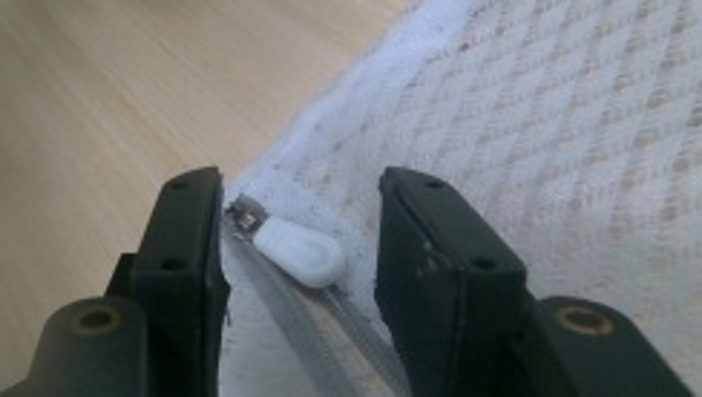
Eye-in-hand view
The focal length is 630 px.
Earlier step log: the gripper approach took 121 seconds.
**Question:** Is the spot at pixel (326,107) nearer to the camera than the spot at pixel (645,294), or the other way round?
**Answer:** the spot at pixel (645,294)

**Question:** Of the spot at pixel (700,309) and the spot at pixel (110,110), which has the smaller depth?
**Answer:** the spot at pixel (700,309)

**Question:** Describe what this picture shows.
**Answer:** Two dark gripper jaws are positioned on either side of a white zipper pull on a whitish mesh fabric item, which lies on a light wood-grain surface.

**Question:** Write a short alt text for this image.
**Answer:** Dark gripper jaws around a white zipper pull on pale mesh fabric.

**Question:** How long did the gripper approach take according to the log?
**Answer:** The gripper approach took 121 seconds.

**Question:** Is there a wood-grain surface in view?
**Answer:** Yes, a light wood-grain surface is visible.

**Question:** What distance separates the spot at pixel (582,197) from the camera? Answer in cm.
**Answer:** 12.1 cm

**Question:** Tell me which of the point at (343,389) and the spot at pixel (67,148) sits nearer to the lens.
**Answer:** the point at (343,389)

